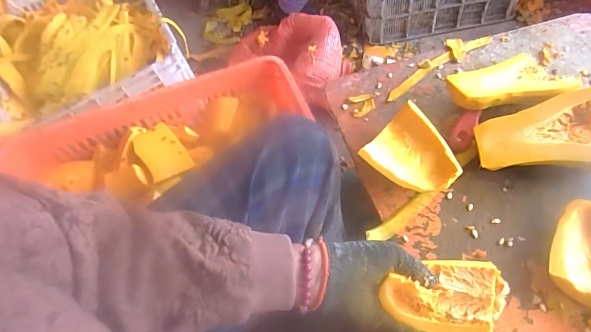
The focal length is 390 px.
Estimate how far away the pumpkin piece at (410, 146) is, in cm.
57.0
